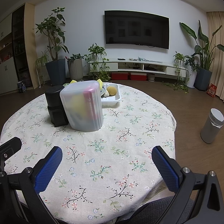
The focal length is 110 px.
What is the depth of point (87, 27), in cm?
163.0
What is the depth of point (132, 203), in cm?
15.1
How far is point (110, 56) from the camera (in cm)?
199.5
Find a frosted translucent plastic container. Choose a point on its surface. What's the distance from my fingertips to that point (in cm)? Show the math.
Where the fingertips would meet: pixel (107, 146), depth: about 12.9 cm
Frosted translucent plastic container: pixel (81, 105), depth: about 27.1 cm
Forward = object depth - fingertip depth = 27.1 - 12.9 = 14.2 cm
Right of the fingertips: about -6.3 cm
Down from the fingertips: about -6.3 cm
Distance = sqrt(forward^2 + right^2 + down^2) = sqrt(14.2^2 + (-6.3)^2 + (-6.3)^2) = 16.8 cm
